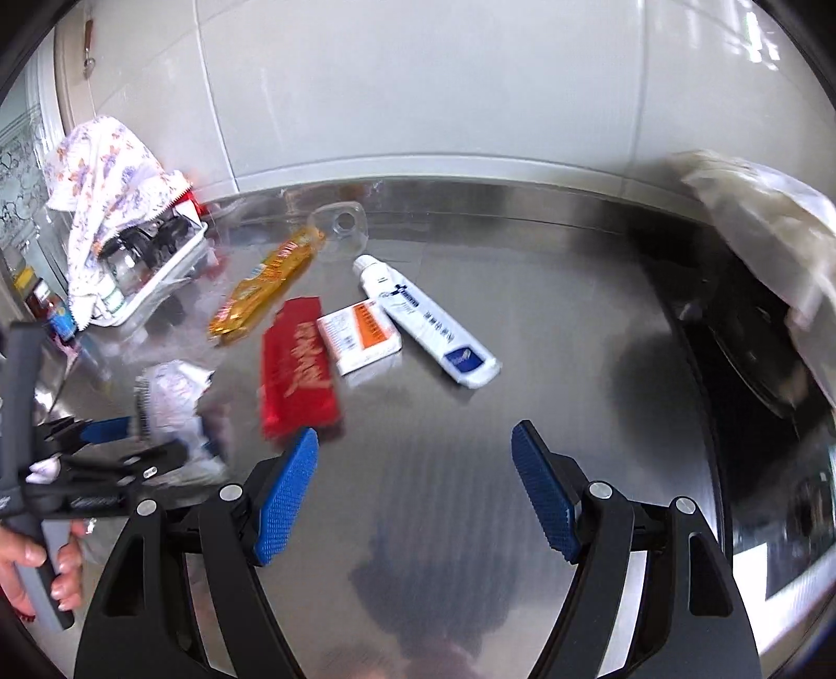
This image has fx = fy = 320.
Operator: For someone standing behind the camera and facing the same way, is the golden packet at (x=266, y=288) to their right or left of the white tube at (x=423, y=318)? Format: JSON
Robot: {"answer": "left"}
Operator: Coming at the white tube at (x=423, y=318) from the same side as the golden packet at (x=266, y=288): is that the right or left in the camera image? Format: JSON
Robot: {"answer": "left"}
